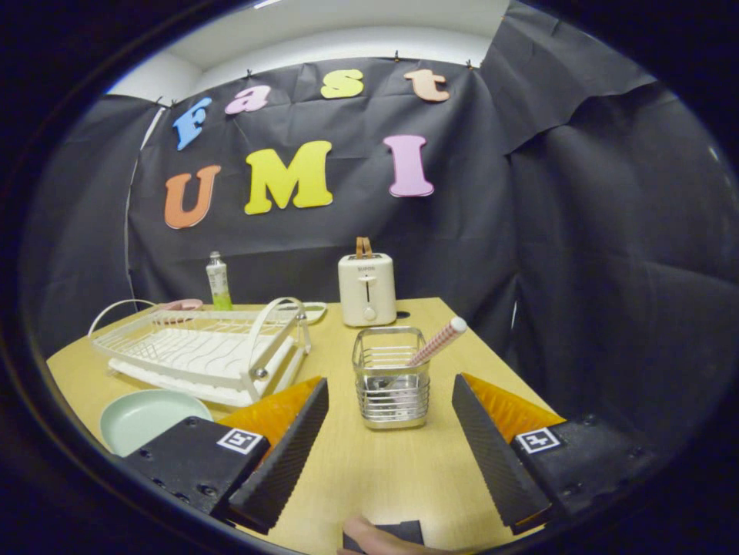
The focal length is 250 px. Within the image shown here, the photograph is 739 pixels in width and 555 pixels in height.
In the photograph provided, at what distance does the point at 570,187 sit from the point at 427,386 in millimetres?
711

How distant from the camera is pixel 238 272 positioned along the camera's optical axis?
0.87m

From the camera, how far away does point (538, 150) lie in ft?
1.89

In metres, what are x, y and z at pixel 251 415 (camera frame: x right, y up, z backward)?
(-0.057, -0.071, -0.087)

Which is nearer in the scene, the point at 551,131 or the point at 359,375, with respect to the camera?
the point at 359,375

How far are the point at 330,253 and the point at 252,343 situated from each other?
658 millimetres

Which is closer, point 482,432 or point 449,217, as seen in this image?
point 482,432

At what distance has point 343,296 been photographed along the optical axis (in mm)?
548

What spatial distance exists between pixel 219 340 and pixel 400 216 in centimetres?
72.0

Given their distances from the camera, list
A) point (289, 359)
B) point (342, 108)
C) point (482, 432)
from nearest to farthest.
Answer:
point (482, 432), point (289, 359), point (342, 108)

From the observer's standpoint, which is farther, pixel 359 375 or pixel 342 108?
pixel 342 108

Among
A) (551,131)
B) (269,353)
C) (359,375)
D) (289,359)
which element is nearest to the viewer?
(359,375)

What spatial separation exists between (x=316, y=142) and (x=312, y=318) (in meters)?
0.77

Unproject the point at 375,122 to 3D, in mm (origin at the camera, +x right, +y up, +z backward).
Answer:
(4, 731, -826)

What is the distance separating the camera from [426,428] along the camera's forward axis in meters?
0.20

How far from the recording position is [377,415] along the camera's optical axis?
202mm

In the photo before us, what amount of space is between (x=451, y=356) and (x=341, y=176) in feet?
2.60

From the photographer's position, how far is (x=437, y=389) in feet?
0.91

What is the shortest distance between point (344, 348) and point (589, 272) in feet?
2.09

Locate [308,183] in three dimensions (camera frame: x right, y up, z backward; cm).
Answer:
(-23.7, 40.6, -85.5)

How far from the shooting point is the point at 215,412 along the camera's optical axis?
22.1 cm

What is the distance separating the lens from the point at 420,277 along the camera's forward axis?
34.89 inches

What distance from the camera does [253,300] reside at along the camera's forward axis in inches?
34.73
